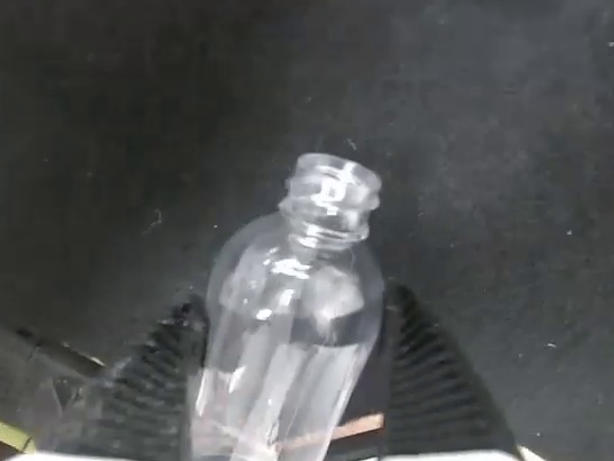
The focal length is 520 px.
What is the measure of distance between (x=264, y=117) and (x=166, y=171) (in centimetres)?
2.8

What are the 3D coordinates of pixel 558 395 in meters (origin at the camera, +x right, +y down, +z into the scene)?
(0.075, 0.049, 0.156)

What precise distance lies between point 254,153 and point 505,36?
0.197ft

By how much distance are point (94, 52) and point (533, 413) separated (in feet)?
0.515

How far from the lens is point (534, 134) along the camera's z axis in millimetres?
120

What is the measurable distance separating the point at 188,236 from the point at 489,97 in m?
0.080

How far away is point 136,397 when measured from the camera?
0.093 meters

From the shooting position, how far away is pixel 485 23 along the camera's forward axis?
0.109m

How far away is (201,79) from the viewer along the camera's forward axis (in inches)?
4.55

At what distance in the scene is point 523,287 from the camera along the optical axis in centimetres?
13.9

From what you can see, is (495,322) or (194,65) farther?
(495,322)

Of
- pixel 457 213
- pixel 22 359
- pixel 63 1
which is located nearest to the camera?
pixel 63 1

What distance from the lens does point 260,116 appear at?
0.390 feet

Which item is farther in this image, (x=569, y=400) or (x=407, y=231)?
(x=569, y=400)

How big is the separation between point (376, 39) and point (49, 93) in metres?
0.074

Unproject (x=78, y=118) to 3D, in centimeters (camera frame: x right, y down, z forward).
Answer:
(-5.3, -2.6, 12.0)

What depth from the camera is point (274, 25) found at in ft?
0.361

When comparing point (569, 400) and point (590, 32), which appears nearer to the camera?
point (590, 32)

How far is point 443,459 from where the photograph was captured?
0.080m

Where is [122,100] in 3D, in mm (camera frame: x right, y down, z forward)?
(-42, -30, 118)

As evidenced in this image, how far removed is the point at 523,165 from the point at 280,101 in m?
0.059

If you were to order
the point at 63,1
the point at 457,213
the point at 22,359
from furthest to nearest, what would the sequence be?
the point at 22,359 > the point at 457,213 > the point at 63,1

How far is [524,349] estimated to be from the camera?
0.488ft
